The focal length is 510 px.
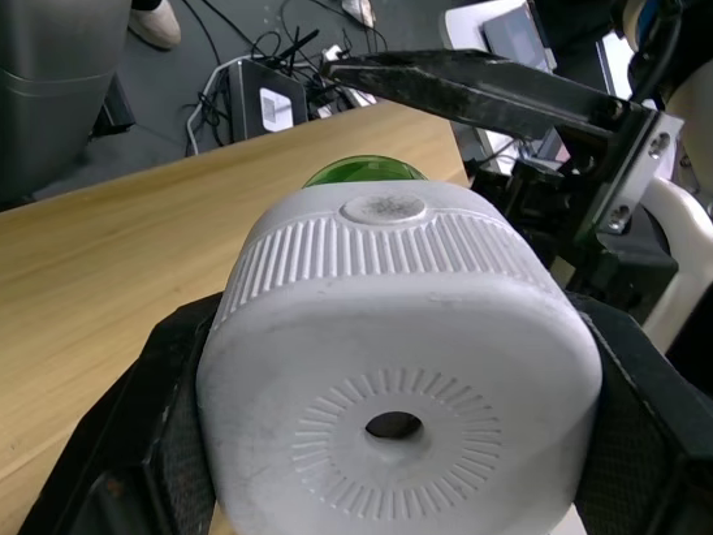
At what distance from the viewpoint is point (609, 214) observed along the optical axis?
0.425 feet

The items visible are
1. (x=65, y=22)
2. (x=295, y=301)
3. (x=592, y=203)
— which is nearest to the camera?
(x=295, y=301)

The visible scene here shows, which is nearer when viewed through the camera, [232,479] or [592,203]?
[232,479]

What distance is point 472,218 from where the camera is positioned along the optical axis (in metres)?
0.076

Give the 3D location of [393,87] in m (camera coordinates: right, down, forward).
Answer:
(0.008, -0.040, 0.113)

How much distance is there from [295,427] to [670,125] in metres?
0.114

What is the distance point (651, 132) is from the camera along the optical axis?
122 millimetres

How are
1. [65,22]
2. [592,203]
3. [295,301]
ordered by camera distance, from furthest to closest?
1. [65,22]
2. [592,203]
3. [295,301]

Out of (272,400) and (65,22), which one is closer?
(272,400)

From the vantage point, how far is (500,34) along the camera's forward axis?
0.912 metres

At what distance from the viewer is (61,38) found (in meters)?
0.320

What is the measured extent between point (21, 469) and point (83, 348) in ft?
0.181

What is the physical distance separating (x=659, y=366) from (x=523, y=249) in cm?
2.2

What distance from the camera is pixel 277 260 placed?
7.0cm

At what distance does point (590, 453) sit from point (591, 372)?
0.052 ft

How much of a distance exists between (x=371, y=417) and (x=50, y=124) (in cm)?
40.0

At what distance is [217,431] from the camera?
70 millimetres

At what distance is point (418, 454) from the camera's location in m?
0.076

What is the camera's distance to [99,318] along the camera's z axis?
9.59 inches

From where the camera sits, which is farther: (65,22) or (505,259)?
(65,22)

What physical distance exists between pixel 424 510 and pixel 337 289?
41mm

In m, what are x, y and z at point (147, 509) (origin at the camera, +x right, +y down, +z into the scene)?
(-0.024, 0.028, 0.058)

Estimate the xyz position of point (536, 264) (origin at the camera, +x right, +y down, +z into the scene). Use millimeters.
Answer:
(24, 0, 70)
